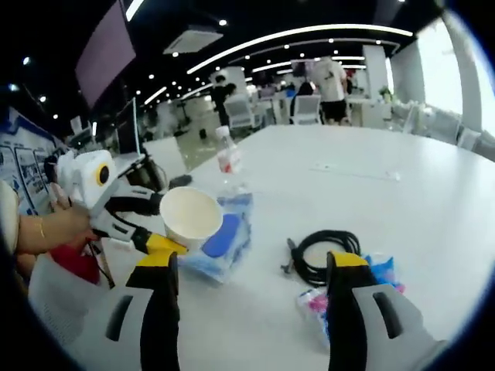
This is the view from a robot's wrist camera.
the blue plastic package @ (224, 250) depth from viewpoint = 26.7 cm
